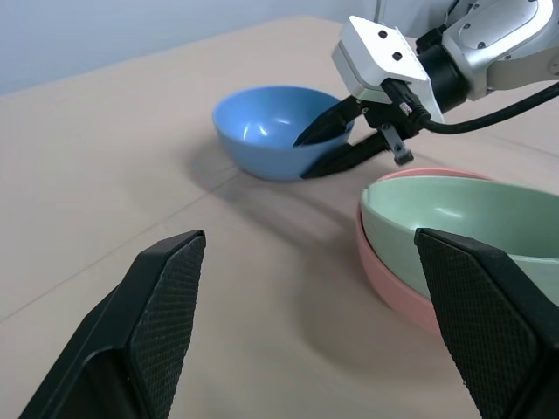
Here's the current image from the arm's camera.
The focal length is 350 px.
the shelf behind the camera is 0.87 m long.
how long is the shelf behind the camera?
the shelf is 0.87 m long.
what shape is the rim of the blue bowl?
round, looks oval from this angle
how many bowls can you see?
there are three bowls.
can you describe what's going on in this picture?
a robot arm with a black gripper is holding the edge of a blue bowl on a pale tabletop. to the right, a light green bowl sits inside a pink one. two dark jaws from the camera's own gripper poke into the bottom of the view.
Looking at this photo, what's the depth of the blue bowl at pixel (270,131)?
0.393 m
